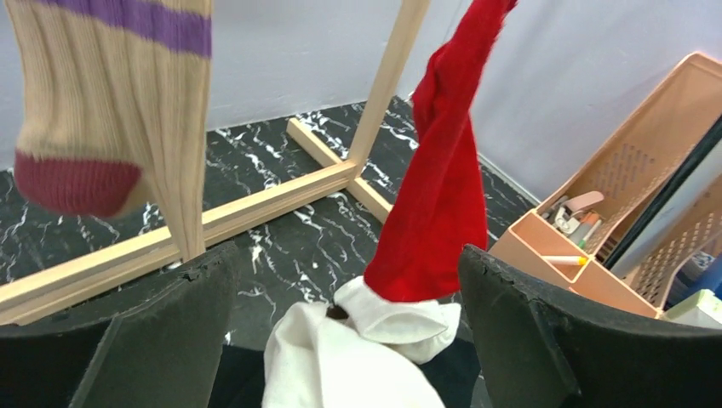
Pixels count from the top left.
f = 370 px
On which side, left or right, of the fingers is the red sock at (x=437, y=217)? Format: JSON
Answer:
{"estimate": "right"}
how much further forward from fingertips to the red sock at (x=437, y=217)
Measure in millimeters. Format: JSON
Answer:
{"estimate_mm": 49}
